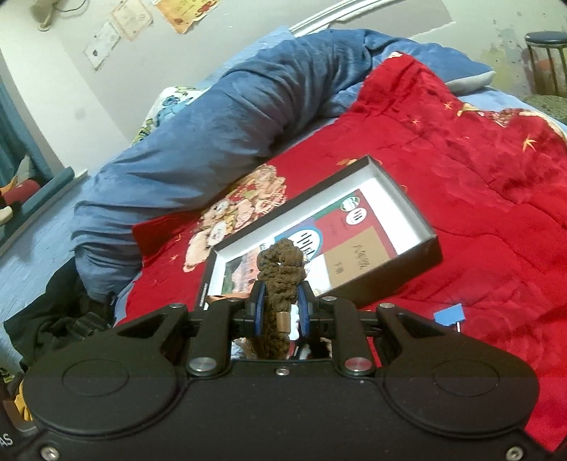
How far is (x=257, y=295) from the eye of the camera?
0.375ft

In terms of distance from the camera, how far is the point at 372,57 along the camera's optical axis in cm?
66.0

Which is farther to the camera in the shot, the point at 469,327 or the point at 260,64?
the point at 260,64

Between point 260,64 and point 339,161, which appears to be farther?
point 260,64

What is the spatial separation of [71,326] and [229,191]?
648 millimetres

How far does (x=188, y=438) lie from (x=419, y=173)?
1.258 ft

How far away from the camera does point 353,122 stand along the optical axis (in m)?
0.615

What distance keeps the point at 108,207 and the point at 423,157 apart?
802mm

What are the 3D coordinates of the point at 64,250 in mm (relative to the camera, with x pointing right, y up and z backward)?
(-920, -112, -830)

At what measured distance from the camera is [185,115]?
65.0cm

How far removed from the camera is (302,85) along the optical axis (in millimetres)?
669

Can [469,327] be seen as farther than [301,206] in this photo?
No

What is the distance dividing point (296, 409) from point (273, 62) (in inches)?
29.41

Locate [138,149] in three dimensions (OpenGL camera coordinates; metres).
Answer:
(-0.434, 0.224, -0.692)

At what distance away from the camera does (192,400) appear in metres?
0.043

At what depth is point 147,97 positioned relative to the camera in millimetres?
1166

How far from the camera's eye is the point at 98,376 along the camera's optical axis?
0.043 metres

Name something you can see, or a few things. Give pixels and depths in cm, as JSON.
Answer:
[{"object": "box", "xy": [422, 248], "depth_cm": 20.9}, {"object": "brown crocheted scrunchie", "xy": [284, 270], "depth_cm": 14.4}, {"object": "blue binder clip", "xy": [450, 314], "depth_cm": 17.7}]
